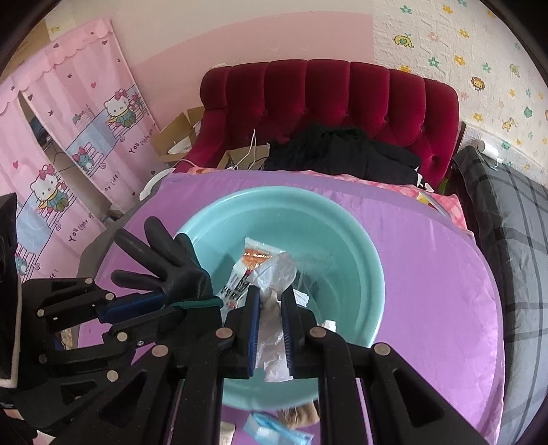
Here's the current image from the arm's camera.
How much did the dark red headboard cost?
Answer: The photo can't tell us what the headboard cost.
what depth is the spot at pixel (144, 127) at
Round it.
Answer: 1.09 m
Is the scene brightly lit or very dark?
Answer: Brightly lit
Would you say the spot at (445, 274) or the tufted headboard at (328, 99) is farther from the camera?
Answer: the tufted headboard
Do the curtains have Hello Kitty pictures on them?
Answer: Yes, Hello Kitty pictures are printed on the curtains.
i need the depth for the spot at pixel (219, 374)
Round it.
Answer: 0.06 m
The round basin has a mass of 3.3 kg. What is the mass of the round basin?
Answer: The round basin has a mass of 3.3 kg.
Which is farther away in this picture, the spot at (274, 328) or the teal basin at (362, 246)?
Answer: the teal basin
